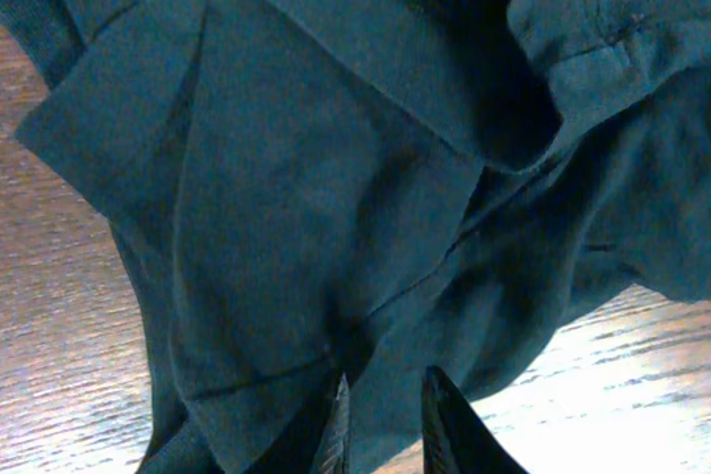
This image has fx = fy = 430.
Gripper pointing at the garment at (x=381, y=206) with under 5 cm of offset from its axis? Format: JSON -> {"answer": true}
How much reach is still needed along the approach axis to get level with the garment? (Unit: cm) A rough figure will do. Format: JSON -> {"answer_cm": 4}
